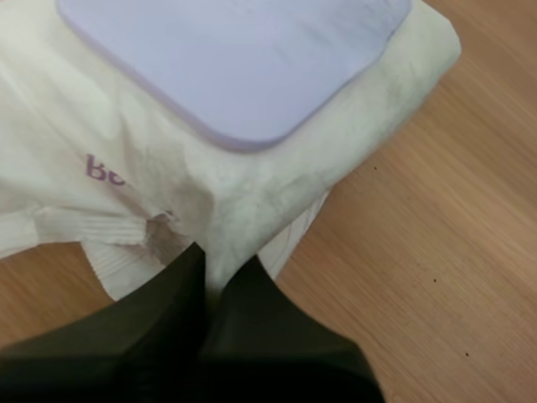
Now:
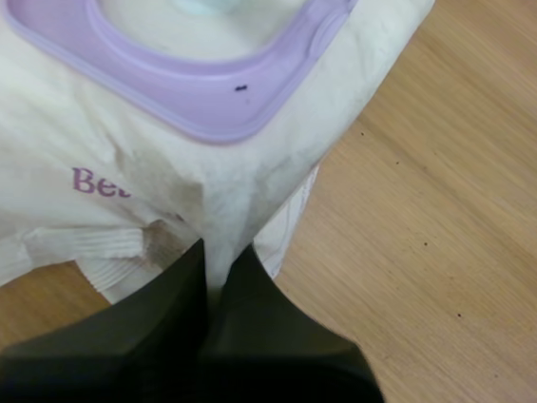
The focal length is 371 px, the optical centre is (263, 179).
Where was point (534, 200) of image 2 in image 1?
out of view
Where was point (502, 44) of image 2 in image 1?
[512, 84]
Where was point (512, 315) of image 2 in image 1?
[520, 356]
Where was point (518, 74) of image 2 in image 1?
[528, 114]
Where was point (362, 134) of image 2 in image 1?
[375, 168]
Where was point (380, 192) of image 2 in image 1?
[392, 227]
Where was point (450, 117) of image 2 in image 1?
[460, 154]
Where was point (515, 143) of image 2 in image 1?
[524, 183]
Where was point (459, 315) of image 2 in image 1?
[467, 354]
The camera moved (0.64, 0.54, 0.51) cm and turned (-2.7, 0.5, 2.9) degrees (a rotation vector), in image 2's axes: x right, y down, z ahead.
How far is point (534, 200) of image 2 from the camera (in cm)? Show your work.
Match in image 1: out of view, so can't triangulate
Depth by eye: about 21.3 cm
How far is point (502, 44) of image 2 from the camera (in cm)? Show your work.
Match in image 1: (512, 84)
Lens distortion: small
Without the rotation = (512, 84) rotated by (2.7, -0.5, -2.9) degrees = (505, 53)
Disparity in y = 53 - 44 = 9 px, too small to triangulate
Depth by eye: about 27.6 cm
